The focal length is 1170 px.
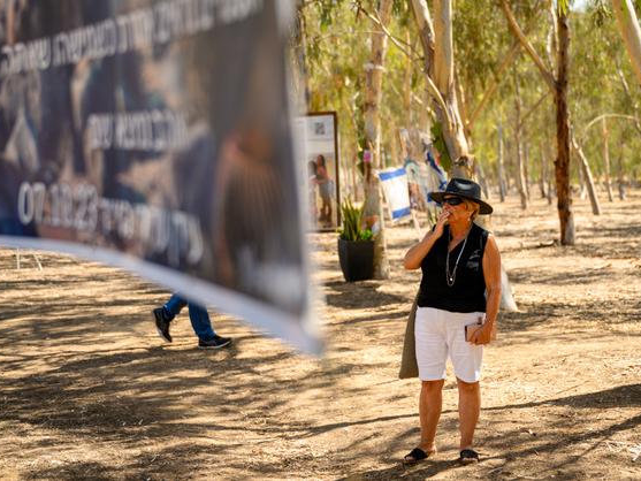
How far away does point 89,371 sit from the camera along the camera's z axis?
30.8ft

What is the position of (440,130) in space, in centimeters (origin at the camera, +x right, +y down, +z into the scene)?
(128, -117, 1245)

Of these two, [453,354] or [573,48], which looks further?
[573,48]

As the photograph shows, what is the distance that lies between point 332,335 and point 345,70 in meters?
23.5

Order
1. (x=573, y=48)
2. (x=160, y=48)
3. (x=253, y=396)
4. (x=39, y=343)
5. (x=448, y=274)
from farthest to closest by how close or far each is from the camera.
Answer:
(x=573, y=48), (x=39, y=343), (x=253, y=396), (x=448, y=274), (x=160, y=48)

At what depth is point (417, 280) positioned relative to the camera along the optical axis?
1651 cm

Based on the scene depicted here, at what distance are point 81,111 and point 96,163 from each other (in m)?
0.14

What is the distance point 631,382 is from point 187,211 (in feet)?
21.4

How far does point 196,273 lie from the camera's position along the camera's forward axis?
80.5 inches

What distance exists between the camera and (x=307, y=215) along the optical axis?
1810 millimetres

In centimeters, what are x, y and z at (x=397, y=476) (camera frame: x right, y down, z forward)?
(39, 120, 592)

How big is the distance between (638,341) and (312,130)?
8614 millimetres

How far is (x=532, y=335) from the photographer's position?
35.3ft

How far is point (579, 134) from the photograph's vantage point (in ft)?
190

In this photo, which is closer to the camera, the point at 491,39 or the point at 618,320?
the point at 618,320

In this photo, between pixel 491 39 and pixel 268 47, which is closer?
pixel 268 47

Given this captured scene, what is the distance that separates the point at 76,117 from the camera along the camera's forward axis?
2495mm

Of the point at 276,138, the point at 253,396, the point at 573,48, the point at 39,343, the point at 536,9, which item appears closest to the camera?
the point at 276,138

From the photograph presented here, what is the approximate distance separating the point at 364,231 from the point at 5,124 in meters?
13.9

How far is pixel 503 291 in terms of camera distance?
1235cm

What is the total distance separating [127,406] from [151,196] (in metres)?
5.86

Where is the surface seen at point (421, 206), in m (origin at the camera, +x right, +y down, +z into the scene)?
(1.92, -0.64, 22.13)

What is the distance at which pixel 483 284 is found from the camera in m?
5.95
